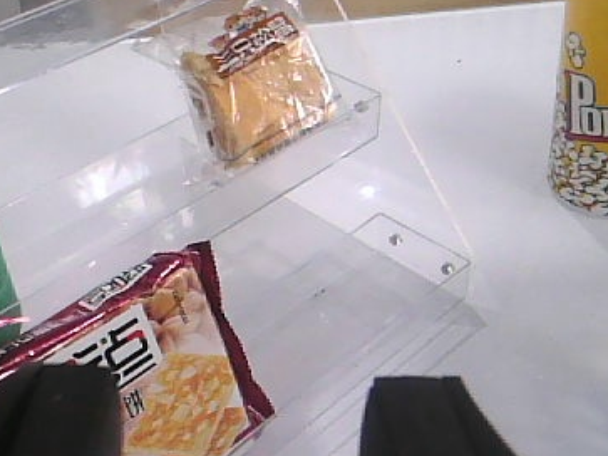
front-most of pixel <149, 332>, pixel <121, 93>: pixel <149, 332>
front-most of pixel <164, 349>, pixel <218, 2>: pixel <164, 349>
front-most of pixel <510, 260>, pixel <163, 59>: pixel <163, 59>
